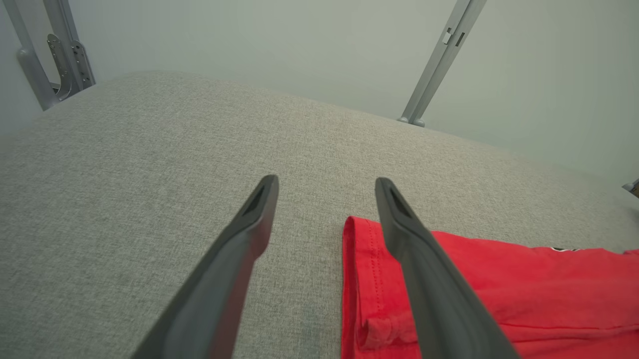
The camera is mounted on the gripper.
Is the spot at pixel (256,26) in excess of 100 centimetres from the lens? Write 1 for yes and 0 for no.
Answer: 0
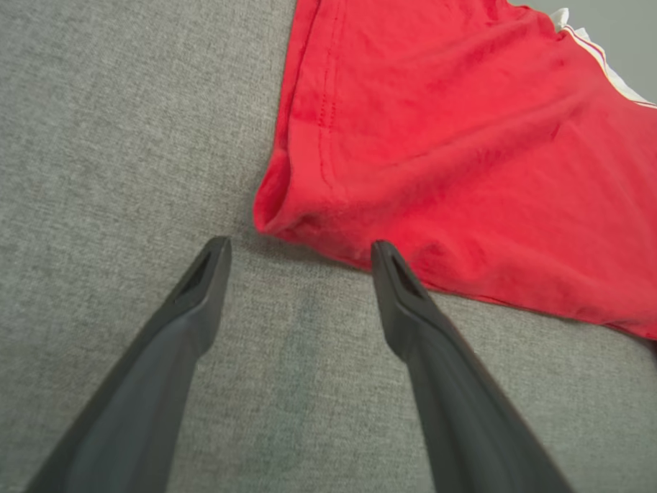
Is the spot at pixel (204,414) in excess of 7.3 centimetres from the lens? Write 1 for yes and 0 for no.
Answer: 1
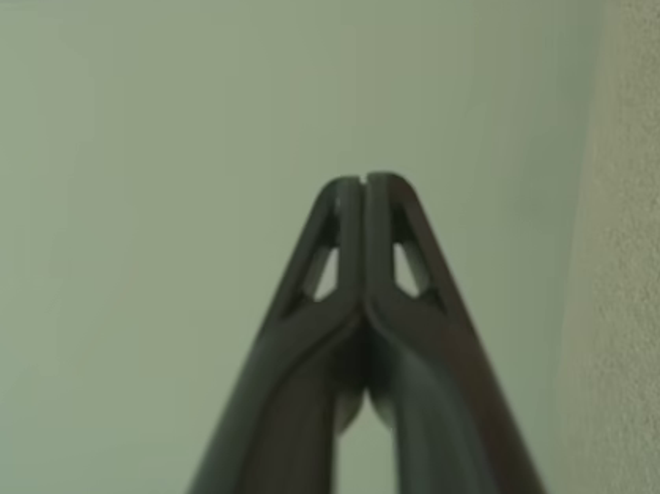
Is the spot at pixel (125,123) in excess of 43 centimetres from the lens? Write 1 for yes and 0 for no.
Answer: 1
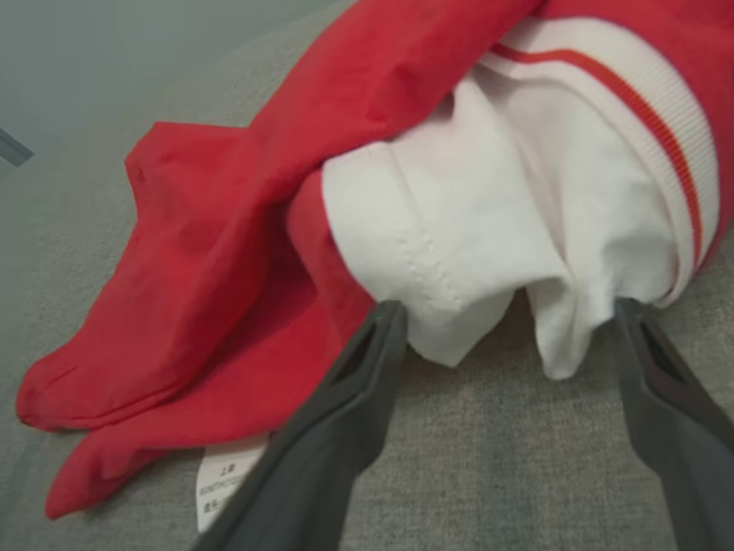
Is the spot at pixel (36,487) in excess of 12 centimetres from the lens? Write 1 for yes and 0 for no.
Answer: 1
